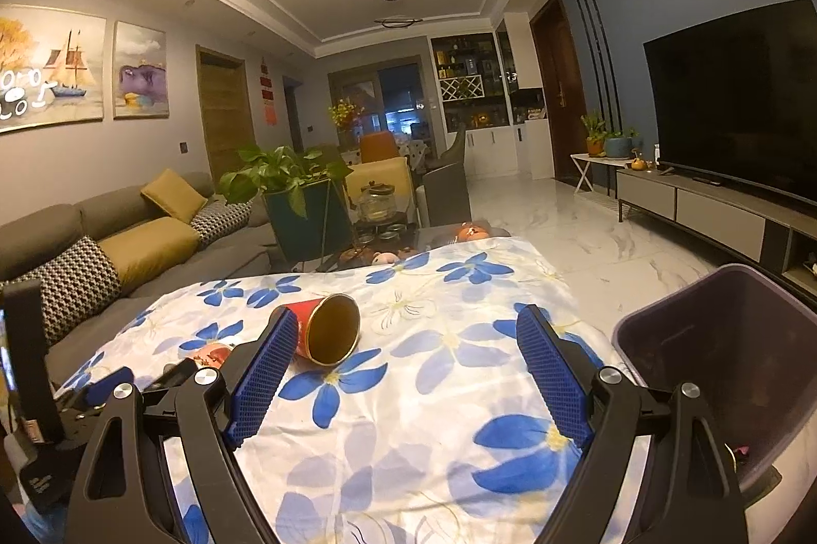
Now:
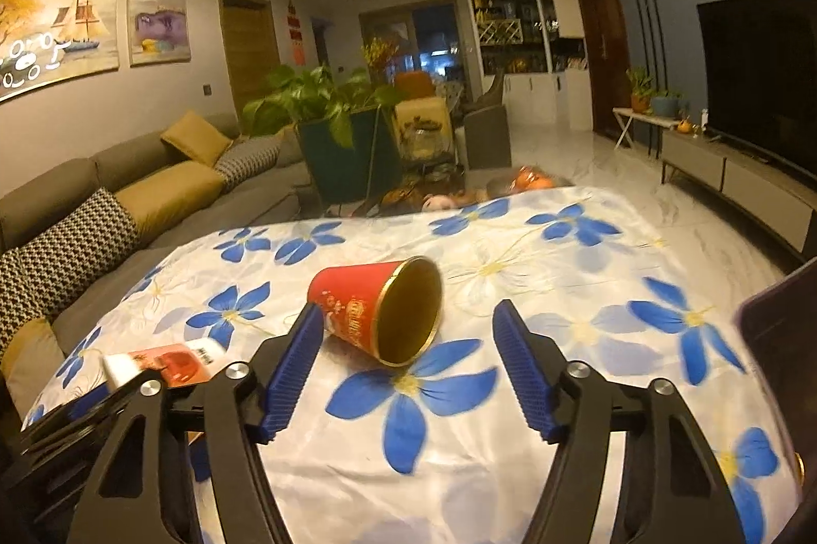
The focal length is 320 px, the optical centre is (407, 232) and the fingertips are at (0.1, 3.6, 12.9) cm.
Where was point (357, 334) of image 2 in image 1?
[298, 342]
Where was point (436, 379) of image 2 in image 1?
[349, 373]
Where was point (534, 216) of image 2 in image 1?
[445, 264]
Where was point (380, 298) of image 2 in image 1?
[309, 320]
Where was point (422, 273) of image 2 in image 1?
[342, 306]
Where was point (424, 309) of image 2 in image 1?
[345, 330]
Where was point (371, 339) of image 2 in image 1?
[305, 345]
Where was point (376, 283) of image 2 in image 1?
[308, 311]
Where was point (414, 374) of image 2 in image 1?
[337, 372]
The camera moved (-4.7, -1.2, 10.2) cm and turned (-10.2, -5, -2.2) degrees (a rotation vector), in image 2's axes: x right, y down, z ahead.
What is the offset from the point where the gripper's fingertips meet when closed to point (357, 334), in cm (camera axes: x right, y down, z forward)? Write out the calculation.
In image 1: (298, 342)
Lens distortion: too large to triangulate
Depth ≈ 17.4 cm
Right of the camera ≈ -2.8 cm
Down from the camera ≈ 5.8 cm
Offset = (right, down, depth) - fingertips = (-2.8, 5.8, 17.4) - (0.1, 3.6, 12.9) = (-2.9, 2.2, 4.5) cm
Is that point where the fingertips would close? no
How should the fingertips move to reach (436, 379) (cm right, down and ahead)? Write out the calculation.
In image 1: (349, 373)
Lens distortion: small
Without the rotation = (349, 373) rotated by (10.2, 5, 2.2) degrees = (376, 306)
Disparity in y = 306 - 379 = -73 px
Pixels from centre = 306 - 232 = 74 px
Depth = (focal length · move down - pixels from centre · move ahead) / disparity = (320 · (-1.2) - 74 · 10.2) / (-73) = (-384 - 754.8) / (-73) = -1138.8 / (-73) = 15.6 cm
Right of the camera ≈ 1.6 cm
Down from the camera ≈ 7.8 cm
Offset = (right, down, depth) - fingertips = (1.6, 7.8, 15.6) - (0.1, 3.6, 12.9) = (1.5, 4.2, 2.7) cm
Is that point where the fingertips would close? no
